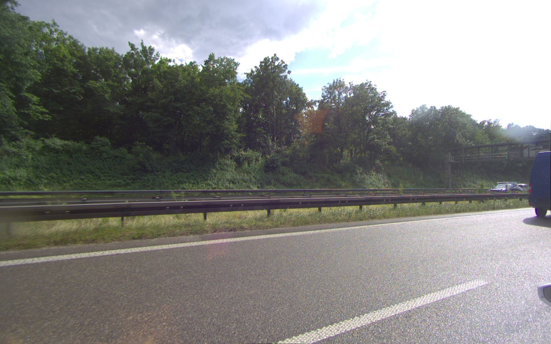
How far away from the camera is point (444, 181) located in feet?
183

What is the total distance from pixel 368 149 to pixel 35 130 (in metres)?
49.1

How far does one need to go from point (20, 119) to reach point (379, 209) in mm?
36465

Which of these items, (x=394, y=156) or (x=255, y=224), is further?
(x=394, y=156)

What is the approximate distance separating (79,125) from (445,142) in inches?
2479

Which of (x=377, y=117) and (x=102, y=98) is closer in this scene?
(x=102, y=98)

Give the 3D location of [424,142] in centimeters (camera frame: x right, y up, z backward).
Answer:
(3163, 645, -6079)

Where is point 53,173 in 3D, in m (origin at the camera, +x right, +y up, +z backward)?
(-20.36, 0.06, -25.63)

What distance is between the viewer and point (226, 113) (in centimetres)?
3377

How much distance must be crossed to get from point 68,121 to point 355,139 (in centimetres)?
4734

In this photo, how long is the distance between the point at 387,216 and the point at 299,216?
367cm

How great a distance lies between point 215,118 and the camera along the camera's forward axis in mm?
32969

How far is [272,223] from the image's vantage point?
7885 mm

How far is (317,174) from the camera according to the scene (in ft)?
135

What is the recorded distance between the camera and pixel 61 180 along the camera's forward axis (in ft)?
83.7

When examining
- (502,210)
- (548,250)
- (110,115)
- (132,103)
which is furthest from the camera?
(132,103)

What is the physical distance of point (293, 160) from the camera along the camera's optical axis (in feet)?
137

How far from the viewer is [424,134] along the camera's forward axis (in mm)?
57491

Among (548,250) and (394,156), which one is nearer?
(548,250)

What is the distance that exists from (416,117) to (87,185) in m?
56.8

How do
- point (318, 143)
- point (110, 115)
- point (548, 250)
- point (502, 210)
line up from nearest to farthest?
point (548, 250), point (502, 210), point (110, 115), point (318, 143)

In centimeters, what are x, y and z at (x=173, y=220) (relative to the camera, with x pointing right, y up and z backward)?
(-268, -115, -729)

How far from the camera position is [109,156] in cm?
3009
